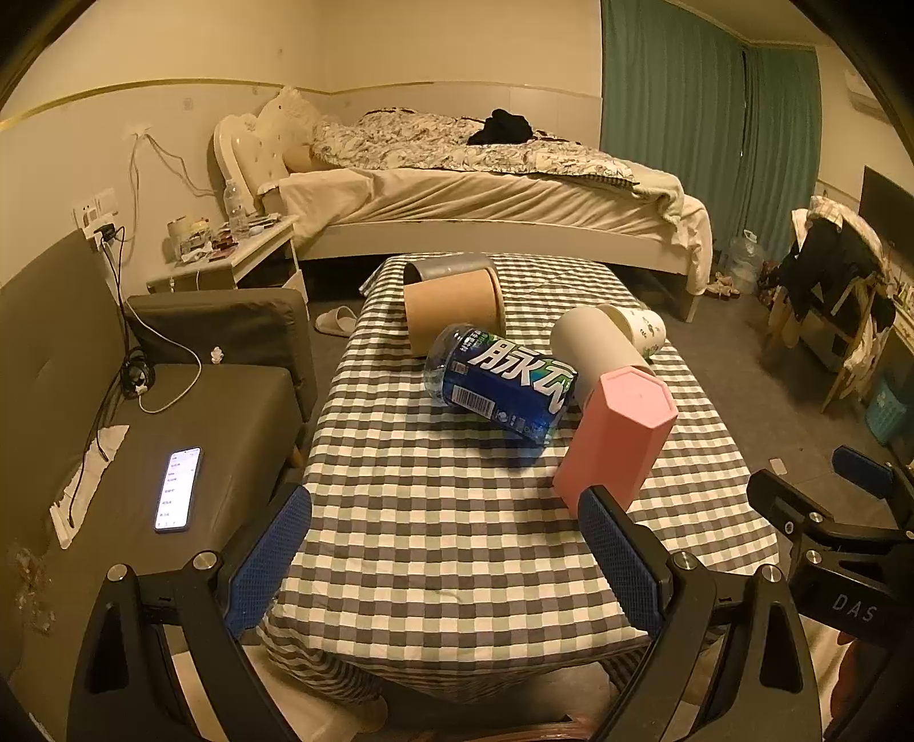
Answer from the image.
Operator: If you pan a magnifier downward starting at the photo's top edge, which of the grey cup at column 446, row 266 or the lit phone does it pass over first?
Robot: The grey cup.
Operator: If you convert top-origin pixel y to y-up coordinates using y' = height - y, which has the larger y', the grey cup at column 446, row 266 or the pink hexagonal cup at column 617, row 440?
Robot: The grey cup.
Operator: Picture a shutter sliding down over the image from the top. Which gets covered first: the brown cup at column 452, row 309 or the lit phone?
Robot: The brown cup.
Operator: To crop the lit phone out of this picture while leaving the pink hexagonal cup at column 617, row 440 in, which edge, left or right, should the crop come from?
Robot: Left.
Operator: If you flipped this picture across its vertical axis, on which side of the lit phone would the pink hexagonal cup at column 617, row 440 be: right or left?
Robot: Left.
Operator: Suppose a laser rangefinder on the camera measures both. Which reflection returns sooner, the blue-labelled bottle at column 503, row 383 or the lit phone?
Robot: The blue-labelled bottle.
